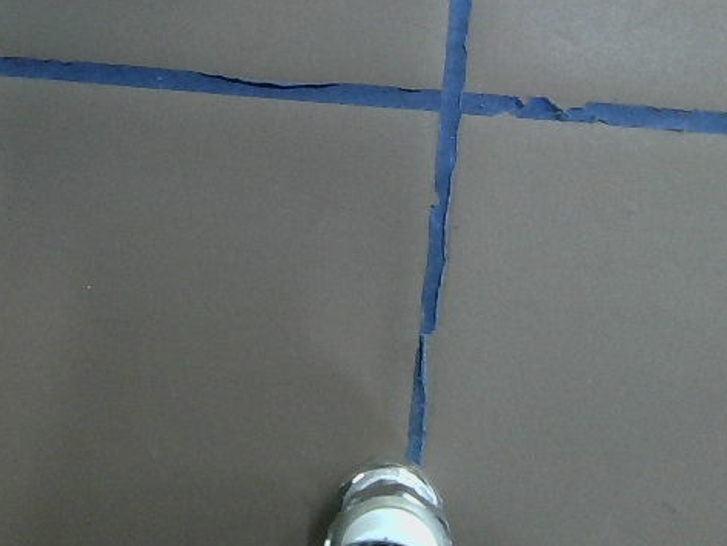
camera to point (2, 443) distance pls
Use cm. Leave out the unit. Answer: 31.8
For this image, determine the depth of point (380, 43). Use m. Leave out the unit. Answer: 0.326
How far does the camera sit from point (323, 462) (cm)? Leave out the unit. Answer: 31.6
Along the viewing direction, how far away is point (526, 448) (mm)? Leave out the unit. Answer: 316
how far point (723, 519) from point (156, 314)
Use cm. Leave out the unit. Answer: 26.1
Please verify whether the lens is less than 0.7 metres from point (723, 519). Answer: yes
